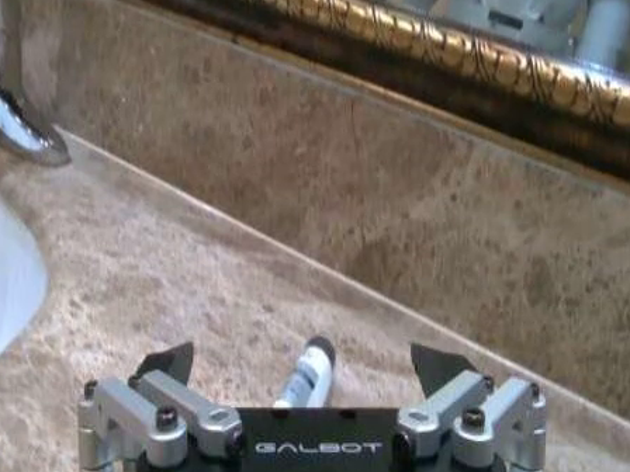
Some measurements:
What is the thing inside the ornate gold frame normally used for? It is a mirror, normally used for looking at your reflection.
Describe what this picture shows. A robot gripper is held over a brown stone bathroom counter with a small white tube-like item between its fingers, near part of a sink, a faucet base and a gold-framed mirror.
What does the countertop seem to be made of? Brown marble or similar stone
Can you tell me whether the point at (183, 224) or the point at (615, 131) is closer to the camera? The point at (615, 131).
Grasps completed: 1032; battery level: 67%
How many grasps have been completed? 1032 grasps have been completed.
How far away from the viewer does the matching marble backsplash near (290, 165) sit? 41.8cm.
